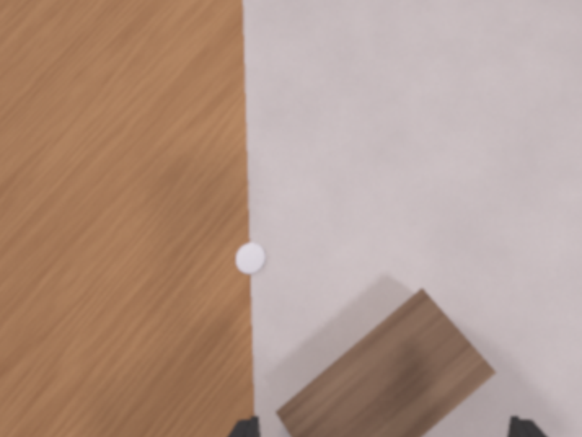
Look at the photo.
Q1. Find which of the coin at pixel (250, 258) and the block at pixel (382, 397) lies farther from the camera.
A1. The coin is deeper.

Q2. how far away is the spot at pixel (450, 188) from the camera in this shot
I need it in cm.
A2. 25.9 cm from the camera.

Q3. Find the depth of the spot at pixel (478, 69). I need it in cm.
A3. That's 27.5 cm.

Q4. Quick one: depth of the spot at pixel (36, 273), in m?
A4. About 0.341 m.

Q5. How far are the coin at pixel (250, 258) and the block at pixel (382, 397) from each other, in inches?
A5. Around 5.1 in.

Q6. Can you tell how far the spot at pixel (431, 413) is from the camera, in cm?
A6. 18.1 cm, roughly.

